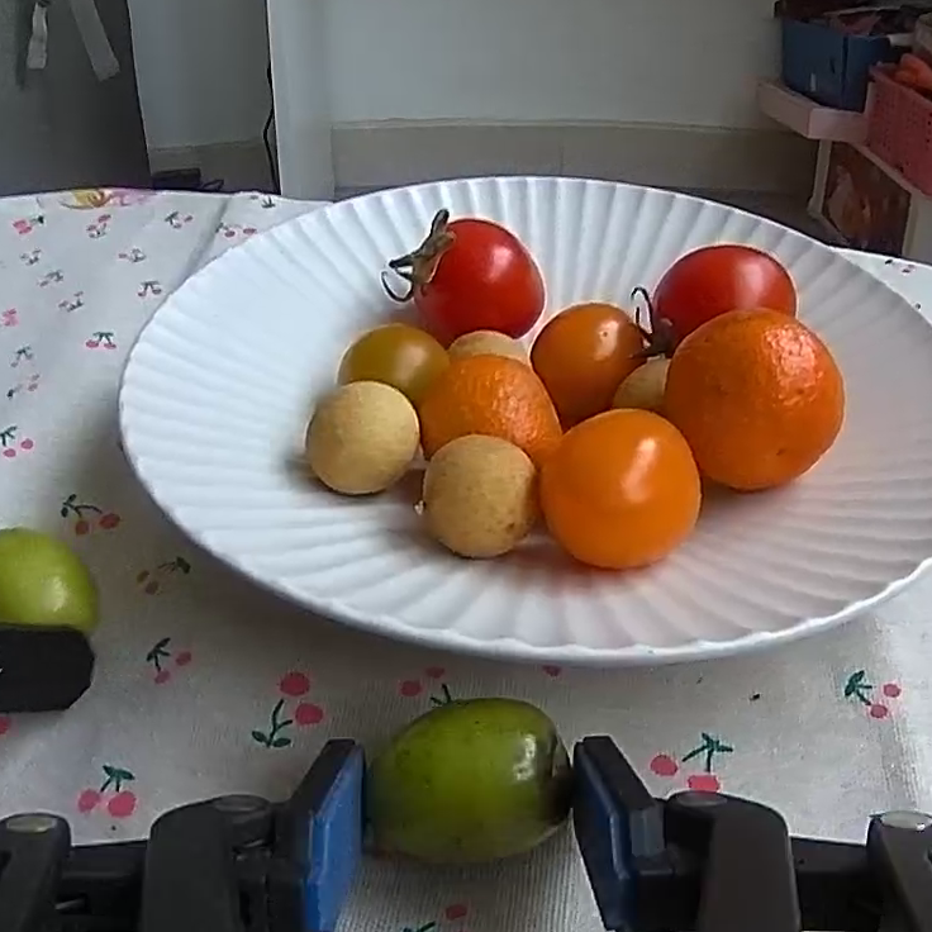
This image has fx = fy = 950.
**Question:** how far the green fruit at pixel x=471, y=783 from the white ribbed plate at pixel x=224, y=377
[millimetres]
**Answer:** approx. 142 millimetres

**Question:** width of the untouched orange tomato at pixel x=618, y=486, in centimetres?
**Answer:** approx. 3 centimetres

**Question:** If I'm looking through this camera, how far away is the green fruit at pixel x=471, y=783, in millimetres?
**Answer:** approx. 130 millimetres

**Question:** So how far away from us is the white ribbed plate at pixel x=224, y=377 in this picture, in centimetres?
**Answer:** approx. 23 centimetres

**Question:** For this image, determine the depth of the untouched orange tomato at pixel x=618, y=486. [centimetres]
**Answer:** approx. 18 centimetres

